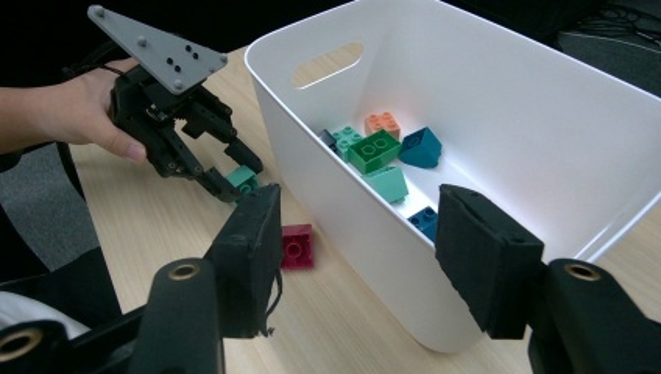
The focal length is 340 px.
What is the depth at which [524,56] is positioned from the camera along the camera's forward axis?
255mm

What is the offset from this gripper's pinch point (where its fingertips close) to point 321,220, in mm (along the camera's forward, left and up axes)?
(181, 16, -23)

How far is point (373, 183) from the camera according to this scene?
317mm

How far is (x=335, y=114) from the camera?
37.3 cm

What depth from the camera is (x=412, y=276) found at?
0.613 ft

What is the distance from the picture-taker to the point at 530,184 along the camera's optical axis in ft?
0.979

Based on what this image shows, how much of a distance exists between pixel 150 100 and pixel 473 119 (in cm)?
28.7

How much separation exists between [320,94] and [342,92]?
29mm

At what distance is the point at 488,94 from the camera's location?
296mm

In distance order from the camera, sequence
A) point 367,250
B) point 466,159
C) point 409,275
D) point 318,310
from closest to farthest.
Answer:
point 409,275 < point 367,250 < point 318,310 < point 466,159

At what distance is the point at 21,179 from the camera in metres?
1.221

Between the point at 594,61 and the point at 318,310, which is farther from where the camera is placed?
the point at 594,61

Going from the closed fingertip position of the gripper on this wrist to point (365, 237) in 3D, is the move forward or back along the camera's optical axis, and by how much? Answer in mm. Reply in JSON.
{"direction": "forward", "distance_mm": 105}

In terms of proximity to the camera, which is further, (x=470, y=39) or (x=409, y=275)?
(x=470, y=39)

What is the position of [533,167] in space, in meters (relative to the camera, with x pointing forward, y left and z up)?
(0.289, -0.175, 0.016)

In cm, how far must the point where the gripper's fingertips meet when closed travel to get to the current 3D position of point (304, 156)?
12.5

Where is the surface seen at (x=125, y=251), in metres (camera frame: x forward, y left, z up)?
(0.323, 0.196, -0.063)

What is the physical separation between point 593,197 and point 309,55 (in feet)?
0.824

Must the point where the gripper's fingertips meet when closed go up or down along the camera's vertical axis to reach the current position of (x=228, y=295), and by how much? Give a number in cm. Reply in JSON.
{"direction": "down", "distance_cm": 1.7}

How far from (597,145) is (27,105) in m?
0.451

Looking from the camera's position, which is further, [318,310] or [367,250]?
[318,310]

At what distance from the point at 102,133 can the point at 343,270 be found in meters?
0.230

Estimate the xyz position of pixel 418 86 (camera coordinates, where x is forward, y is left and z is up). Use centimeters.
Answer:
(35.5, -9.3, 10.5)

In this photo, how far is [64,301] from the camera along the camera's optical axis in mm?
359

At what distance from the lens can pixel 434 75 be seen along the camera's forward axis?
33.4 centimetres

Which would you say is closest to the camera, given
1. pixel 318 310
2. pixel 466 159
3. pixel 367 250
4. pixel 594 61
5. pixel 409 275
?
pixel 409 275

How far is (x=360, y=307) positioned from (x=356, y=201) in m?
0.127
